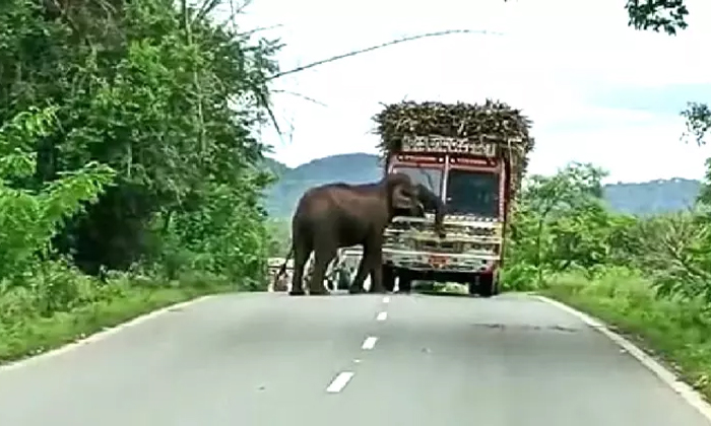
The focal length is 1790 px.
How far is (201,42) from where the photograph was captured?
117 feet

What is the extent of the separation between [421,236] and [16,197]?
1599 centimetres

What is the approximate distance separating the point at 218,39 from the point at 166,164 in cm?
340

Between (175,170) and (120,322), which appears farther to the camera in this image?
(175,170)

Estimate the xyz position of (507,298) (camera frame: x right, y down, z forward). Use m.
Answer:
(3.24, 1.83, 38.22)

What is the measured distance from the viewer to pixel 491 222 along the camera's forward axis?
123 ft

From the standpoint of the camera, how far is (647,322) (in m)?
27.2

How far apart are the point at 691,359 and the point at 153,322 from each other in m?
8.57

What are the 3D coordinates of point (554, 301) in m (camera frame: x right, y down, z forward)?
(4.18, 1.87, 37.72)

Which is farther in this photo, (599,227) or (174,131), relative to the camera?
(599,227)

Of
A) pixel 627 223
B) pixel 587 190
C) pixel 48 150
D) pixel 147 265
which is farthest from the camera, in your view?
pixel 587 190

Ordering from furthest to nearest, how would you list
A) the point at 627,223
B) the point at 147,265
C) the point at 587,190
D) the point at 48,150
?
1. the point at 587,190
2. the point at 627,223
3. the point at 147,265
4. the point at 48,150

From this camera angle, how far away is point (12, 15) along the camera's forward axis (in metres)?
28.8

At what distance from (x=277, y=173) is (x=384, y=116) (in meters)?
13.1

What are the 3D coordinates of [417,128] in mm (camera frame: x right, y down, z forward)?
(1348, -1830, 38656)

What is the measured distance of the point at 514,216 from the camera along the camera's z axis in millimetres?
43844

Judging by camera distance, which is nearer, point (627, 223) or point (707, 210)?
point (707, 210)

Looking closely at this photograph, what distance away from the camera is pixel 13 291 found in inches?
984

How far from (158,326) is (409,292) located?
1668 cm

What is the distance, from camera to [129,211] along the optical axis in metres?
35.1

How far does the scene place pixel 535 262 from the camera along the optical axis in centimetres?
5634

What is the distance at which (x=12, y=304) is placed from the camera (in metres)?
24.1

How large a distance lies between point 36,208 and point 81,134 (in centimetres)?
888
